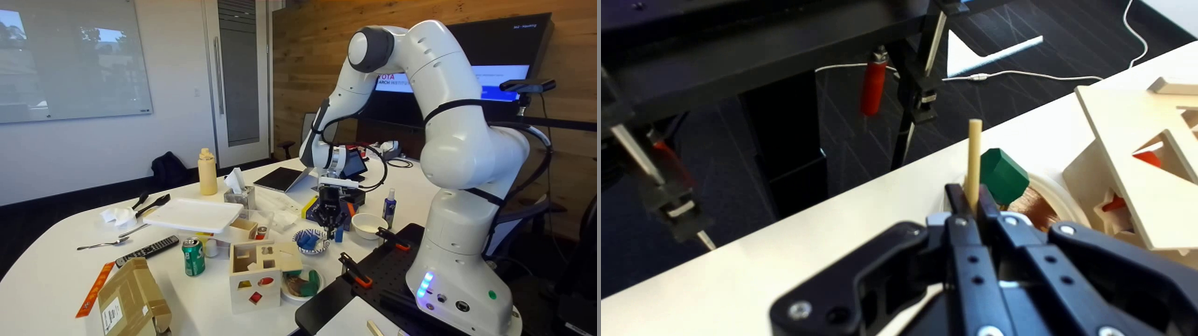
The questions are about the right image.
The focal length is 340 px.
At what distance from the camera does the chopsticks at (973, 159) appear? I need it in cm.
15.6 centimetres
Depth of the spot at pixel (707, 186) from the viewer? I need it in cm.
113.1 centimetres
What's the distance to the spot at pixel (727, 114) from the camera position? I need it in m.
1.301 metres
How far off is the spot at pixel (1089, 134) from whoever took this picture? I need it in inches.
16.6 inches
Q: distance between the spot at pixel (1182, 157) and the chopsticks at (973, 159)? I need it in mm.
189 millimetres
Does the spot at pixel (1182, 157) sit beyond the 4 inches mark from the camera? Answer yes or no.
yes
